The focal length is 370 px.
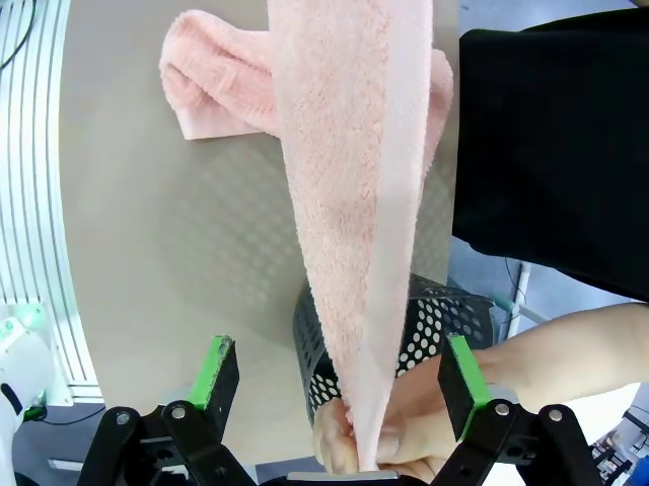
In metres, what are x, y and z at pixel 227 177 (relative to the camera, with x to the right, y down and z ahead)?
(-0.131, -0.097, 0.472)

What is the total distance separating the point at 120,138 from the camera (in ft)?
1.365

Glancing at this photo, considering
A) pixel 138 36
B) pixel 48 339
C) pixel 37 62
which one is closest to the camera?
pixel 138 36

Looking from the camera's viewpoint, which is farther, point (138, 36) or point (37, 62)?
point (37, 62)

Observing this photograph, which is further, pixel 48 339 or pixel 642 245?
pixel 48 339

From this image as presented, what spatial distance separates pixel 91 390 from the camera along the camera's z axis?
2.050 feet

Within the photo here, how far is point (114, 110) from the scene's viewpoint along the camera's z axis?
404 mm

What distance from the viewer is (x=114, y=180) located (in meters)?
0.428

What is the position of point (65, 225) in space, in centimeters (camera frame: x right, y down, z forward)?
(-36.3, -3.4, 42.0)

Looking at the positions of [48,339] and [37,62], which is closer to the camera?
[37,62]

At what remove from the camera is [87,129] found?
398 mm

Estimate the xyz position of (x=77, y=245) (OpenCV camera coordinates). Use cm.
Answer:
(-34.8, -0.6, 43.3)

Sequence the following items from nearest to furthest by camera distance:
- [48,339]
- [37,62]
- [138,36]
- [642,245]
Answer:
[642,245]
[138,36]
[37,62]
[48,339]

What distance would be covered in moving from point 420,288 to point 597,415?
1319 mm

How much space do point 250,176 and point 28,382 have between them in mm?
555

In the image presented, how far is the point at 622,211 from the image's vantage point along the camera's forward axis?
31.6 centimetres

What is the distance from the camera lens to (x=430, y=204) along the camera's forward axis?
572 millimetres

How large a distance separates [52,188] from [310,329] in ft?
1.708

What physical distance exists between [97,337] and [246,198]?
0.314 metres

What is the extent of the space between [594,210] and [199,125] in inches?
19.47

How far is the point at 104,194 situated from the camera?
429 millimetres

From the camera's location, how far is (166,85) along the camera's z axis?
1.287 feet

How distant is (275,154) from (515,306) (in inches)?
69.99
